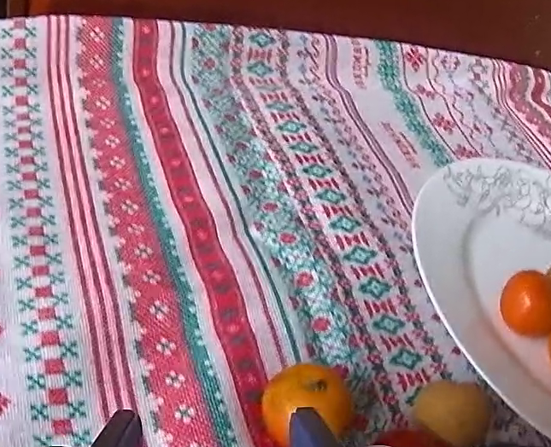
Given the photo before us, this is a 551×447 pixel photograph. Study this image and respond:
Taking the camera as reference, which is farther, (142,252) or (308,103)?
(308,103)

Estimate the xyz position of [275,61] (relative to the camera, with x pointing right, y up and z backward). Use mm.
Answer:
(1, 101, -390)

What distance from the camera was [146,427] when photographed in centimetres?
20.9

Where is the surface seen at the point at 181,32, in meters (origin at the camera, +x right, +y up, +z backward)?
(-0.053, 0.112, -0.357)

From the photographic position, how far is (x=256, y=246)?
0.930ft

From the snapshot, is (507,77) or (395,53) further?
(507,77)

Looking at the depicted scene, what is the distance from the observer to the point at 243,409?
221 millimetres

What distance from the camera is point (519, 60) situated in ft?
1.62

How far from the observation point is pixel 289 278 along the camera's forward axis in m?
0.28

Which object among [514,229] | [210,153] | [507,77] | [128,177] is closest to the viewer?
[128,177]

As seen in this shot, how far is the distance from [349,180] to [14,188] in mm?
168

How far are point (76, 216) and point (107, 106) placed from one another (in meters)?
0.08

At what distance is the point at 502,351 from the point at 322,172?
0.13m

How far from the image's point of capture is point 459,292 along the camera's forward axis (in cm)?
28.5

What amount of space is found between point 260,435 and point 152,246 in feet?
0.31

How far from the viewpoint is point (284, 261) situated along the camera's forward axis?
0.926ft

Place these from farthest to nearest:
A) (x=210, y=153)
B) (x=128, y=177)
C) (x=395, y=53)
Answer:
(x=395, y=53), (x=210, y=153), (x=128, y=177)

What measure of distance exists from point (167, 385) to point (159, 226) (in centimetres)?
7.9

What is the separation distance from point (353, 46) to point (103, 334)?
27.1cm

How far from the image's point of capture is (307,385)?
20.9cm

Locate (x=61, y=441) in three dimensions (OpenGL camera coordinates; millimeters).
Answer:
(-71, -72, -194)

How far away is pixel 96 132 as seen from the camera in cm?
31.2

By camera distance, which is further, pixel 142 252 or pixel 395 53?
pixel 395 53
